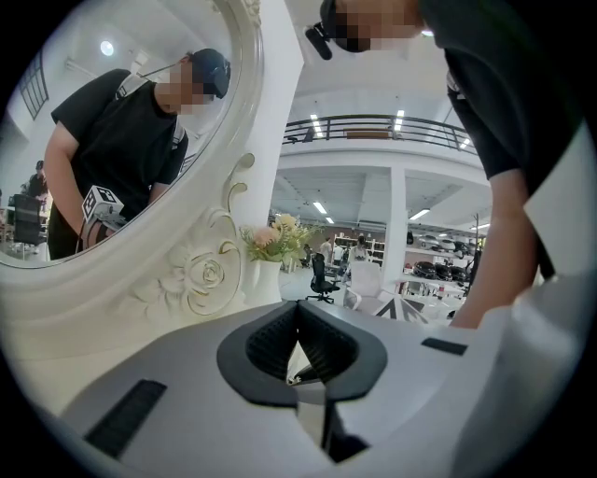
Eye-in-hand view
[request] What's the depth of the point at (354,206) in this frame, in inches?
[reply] I'd estimate 158.6 in.
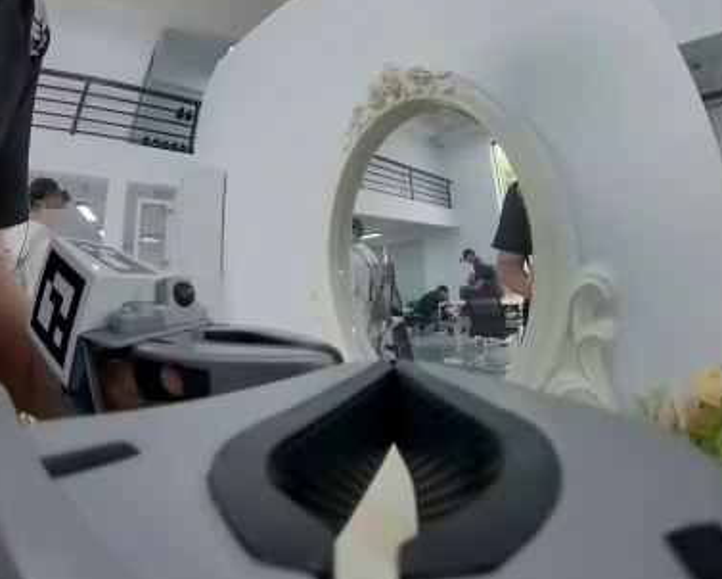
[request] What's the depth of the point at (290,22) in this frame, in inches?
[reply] I'd estimate 39.8 in.
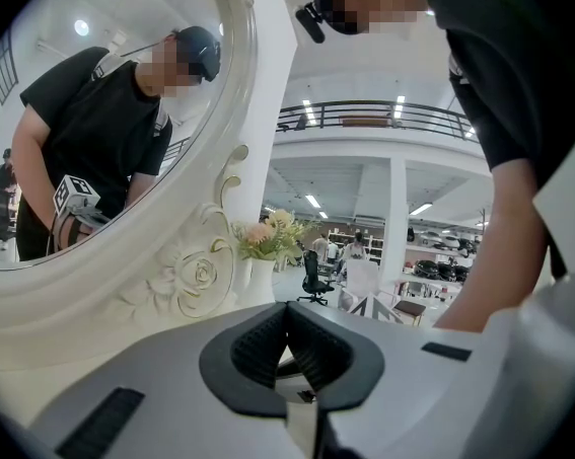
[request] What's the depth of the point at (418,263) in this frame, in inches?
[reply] I'd estimate 65.2 in.
